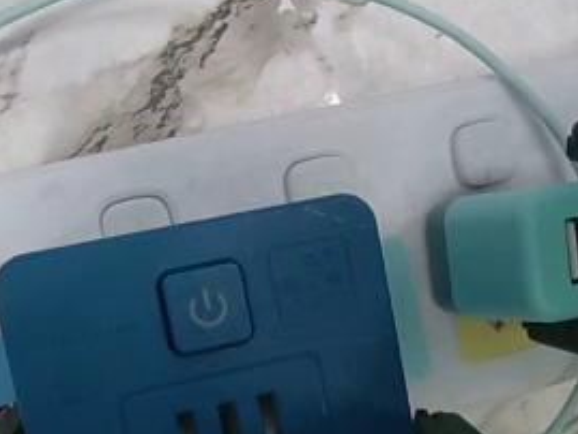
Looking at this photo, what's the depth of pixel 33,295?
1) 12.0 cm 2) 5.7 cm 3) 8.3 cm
1) 12.0 cm
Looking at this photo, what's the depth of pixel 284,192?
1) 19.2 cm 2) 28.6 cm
1) 19.2 cm
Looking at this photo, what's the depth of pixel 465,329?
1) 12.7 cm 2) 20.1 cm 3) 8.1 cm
2) 20.1 cm
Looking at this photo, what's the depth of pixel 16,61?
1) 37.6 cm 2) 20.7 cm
2) 20.7 cm
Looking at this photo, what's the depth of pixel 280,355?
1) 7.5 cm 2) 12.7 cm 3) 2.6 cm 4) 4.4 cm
2) 12.7 cm
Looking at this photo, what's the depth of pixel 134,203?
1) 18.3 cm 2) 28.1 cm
1) 18.3 cm
